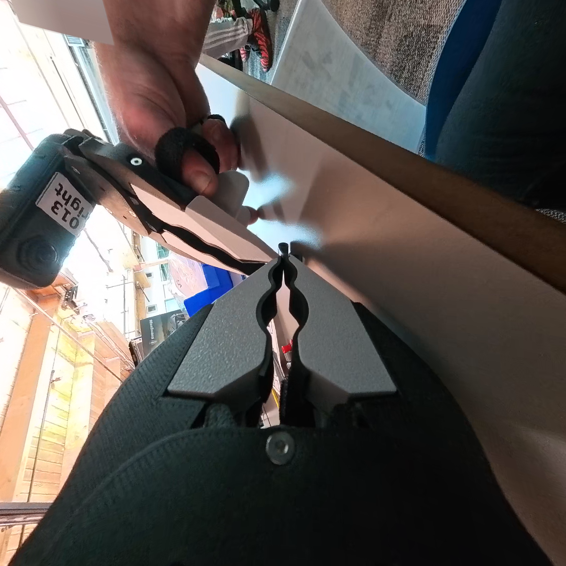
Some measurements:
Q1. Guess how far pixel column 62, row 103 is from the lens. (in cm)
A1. Pixel column 62, row 103 sits about 437.3 centimeters away.

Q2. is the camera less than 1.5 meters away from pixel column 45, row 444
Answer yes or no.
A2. No.

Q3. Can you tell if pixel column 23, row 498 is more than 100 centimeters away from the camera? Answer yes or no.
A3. Yes.

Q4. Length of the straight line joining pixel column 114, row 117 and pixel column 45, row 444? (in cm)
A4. ~524.9 centimeters

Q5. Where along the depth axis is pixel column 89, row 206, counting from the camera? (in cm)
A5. 19.1 centimeters, roughly.

